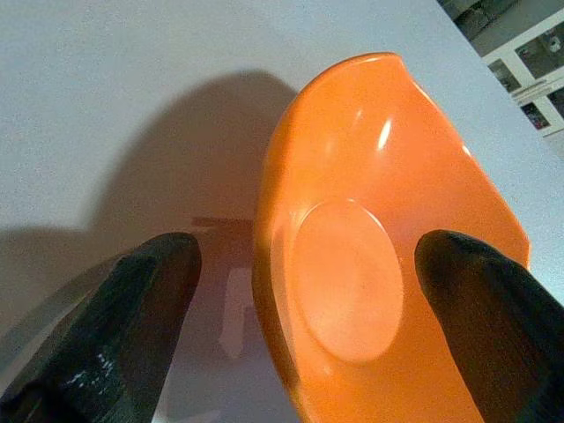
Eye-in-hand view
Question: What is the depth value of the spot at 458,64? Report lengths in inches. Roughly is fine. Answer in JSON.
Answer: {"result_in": 15}

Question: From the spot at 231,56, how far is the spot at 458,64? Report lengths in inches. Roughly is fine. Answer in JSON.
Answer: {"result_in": 12}

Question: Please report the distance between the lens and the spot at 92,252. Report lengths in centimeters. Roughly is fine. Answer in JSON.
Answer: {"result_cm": 12}

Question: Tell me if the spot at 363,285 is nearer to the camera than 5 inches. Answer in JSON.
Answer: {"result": false}

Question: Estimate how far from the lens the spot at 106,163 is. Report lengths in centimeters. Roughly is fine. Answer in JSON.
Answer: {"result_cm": 13}

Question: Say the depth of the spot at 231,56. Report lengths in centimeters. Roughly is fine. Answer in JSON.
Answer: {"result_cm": 18}

